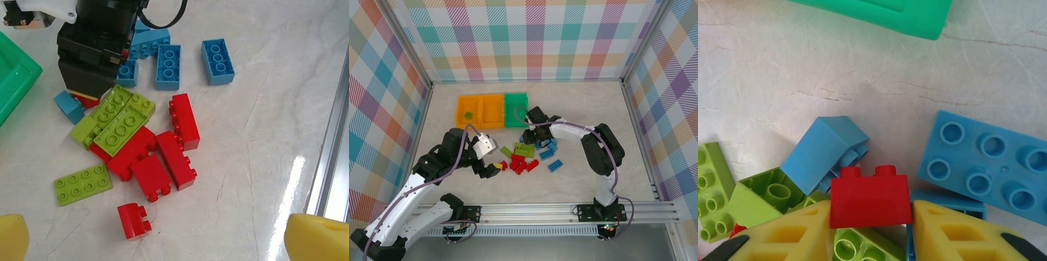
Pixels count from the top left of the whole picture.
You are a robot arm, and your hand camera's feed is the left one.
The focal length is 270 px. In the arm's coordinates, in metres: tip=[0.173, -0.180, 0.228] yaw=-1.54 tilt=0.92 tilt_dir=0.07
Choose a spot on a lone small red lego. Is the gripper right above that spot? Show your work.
Lone small red lego: pixel (134, 220)
Spot straight below the gripper: (165, 250)
Gap right in the picture ≈ -0.028 m
Gap up in the picture ≈ 0.026 m
Picture right, in the arm's axes = (cos(yaw), sin(yaw)) = (cos(-1.54), sin(-1.54)) = (0.031, -1.000)
Picture up, in the arm's axes = (-sin(yaw), cos(yaw)) = (1.000, 0.031)
Move = gap right × picture right + gap up × picture up = -0.028 × (0.031, -1.000) + 0.026 × (1.000, 0.031) = (0.025, 0.029) m
New position = tip + move = (0.173, -0.180) + (0.025, 0.029) = (0.198, -0.151) m
Length of the move = √(0.025² + 0.029²) = 0.038 m
Lined up (within 0.02 m)? 0.038 ≥ 0.02, so no
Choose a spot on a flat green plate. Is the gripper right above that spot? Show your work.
Flat green plate: pixel (82, 184)
Spot straight below the gripper: (165, 250)
Gap right in the picture ≈ -0.094 m
Gap up in the picture ≈ 0.071 m
Picture right, in the arm's axes = (cos(yaw), sin(yaw)) = (cos(-1.54), sin(-1.54)) = (0.031, -1.000)
Picture up, in the arm's axes = (-sin(yaw), cos(yaw)) = (1.000, 0.031)
Move = gap right × picture right + gap up × picture up = -0.094 × (0.031, -1.000) + 0.071 × (1.000, 0.031) = (0.068, 0.096) m
New position = tip + move = (0.173, -0.180) + (0.068, 0.096) = (0.241, -0.084) m
Length of the move = √(0.068² + 0.096²) = 0.118 m
Lined up (within 0.02 m)? 0.118 ≥ 0.02, so no
